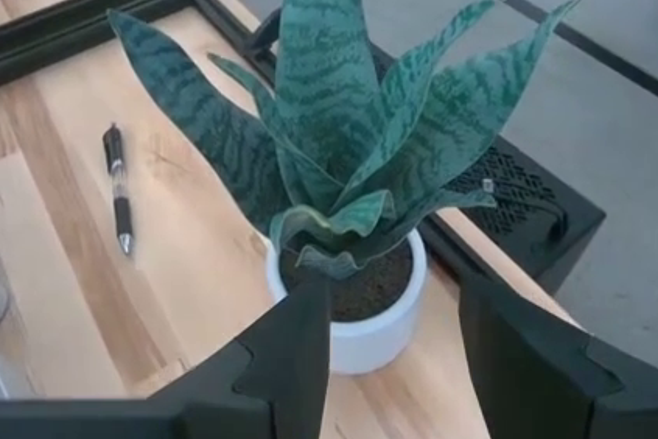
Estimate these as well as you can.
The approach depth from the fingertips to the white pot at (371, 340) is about 14.8 centimeters.
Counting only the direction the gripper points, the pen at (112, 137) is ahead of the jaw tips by 35.8 centimeters.
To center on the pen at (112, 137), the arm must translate left.
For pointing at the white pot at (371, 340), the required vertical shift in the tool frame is down.
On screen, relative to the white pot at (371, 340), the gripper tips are higher.
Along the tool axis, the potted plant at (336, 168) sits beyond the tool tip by 13.3 centimeters.
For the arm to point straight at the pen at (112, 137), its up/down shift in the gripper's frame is 4.7 centimeters down.
